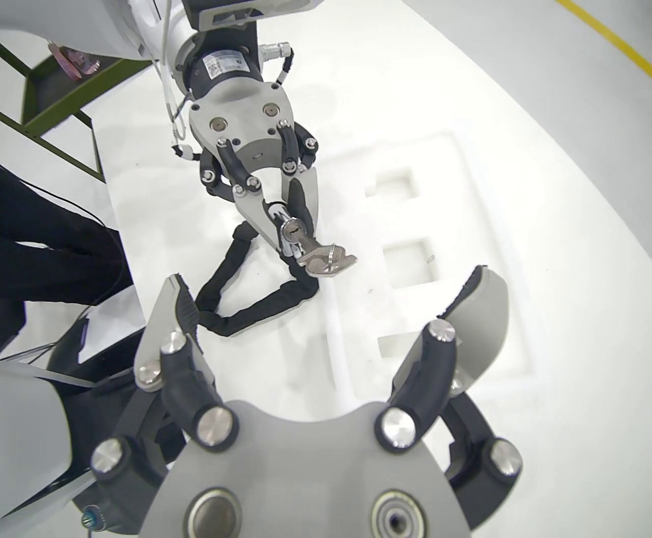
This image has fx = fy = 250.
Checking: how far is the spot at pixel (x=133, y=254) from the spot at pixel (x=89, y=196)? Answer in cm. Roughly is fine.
112 cm
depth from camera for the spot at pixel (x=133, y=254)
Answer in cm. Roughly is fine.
36 cm
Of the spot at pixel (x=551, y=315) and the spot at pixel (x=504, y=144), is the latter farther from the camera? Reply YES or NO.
YES
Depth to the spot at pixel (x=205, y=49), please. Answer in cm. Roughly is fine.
17 cm
